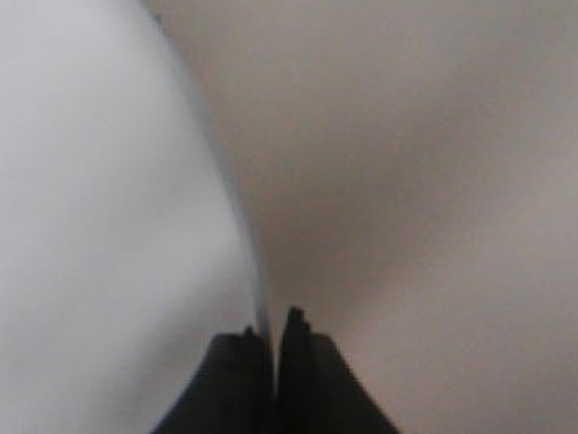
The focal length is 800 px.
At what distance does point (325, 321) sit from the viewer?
0.810 ft

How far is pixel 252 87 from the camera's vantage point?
0.264 metres

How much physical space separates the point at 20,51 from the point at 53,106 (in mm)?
12

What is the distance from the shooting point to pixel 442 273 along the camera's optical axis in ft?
0.798

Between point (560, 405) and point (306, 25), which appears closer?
point (560, 405)

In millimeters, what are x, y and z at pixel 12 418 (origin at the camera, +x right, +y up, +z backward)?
(-57, -42, -167)

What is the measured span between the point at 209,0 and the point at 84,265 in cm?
13.5

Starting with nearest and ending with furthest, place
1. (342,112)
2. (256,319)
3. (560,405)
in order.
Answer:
(256,319) < (560,405) < (342,112)

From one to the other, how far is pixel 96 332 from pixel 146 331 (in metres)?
0.011

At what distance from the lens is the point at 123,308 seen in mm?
160

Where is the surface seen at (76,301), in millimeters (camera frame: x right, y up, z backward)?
(-43, -17, -162)

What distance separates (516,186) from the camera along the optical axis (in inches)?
9.54

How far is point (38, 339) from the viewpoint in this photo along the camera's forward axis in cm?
16.5

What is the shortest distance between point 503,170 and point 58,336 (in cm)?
14.2

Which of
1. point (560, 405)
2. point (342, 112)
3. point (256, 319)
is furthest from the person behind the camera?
point (342, 112)

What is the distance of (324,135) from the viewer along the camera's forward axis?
258mm

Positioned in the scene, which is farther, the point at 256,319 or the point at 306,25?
the point at 306,25

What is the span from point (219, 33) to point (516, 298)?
12.6 centimetres

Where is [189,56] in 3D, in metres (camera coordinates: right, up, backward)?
(-0.033, 0.054, -0.268)

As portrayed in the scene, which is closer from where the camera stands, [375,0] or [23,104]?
[23,104]

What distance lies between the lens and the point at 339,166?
0.837 feet

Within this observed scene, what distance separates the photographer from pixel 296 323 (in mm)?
127

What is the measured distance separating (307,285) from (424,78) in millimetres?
74
